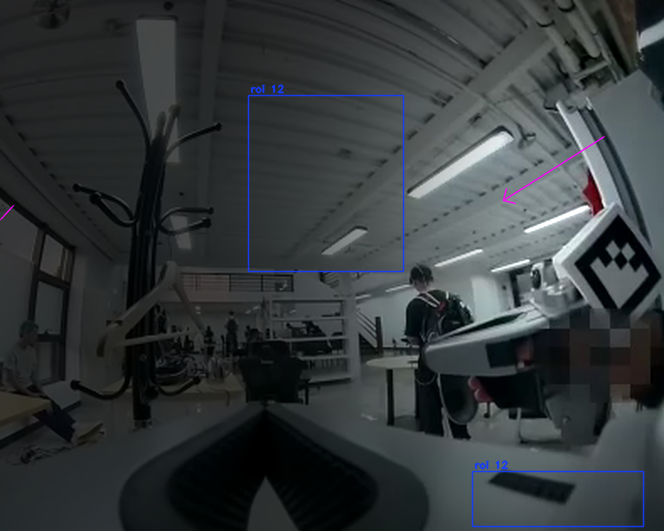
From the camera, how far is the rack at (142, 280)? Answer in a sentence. Relative to the camera, the rack at (142, 280) sits at a depth of 0.38 m.
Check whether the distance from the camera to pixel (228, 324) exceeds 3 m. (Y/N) Y
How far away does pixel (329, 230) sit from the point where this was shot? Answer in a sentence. The z-distance from the camera to pixel (329, 230) is 3.90 m.
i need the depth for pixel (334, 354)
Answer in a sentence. Pixel (334, 354) lies at roughly 4.31 m from the camera.
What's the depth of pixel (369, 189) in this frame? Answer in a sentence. Along the camera's viewing axis, pixel (369, 189) is 3.10 m out.
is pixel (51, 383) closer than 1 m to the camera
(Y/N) N
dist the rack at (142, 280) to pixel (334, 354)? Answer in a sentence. The rack at (142, 280) and pixel (334, 354) are 4.23 m apart.
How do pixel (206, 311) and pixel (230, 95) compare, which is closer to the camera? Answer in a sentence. Between pixel (206, 311) and pixel (230, 95), the one that comes first in depth is pixel (230, 95).
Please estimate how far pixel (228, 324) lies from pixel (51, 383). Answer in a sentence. The actual distance between pixel (228, 324) and pixel (51, 383) is close to 2.92 m.
